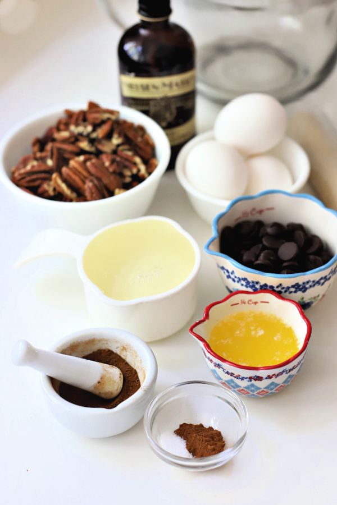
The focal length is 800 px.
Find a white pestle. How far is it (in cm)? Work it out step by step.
Location: (70, 369)
Opposite edges: (12, 350), (121, 386)
Span in the image = sqrt((121 - 12)^2 + (386 - 350)^2) = 115 px
True span: about 7.0 cm
Distance = focal length * true span / span in the image = 800 * 7.0 / 115 = 48.7 cm
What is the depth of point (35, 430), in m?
0.506
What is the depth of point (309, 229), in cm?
58.5
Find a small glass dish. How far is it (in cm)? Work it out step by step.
Location: (195, 412)
Opposite edges: (144, 425), (247, 418)
Span in the image = sqrt((247 - 144)^2 + (425 - 418)^2) = 103 px
True span: about 6.5 cm
Distance = focal length * true span / span in the image = 800 * 6.5 / 103 = 50.5 cm
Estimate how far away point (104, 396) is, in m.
0.500
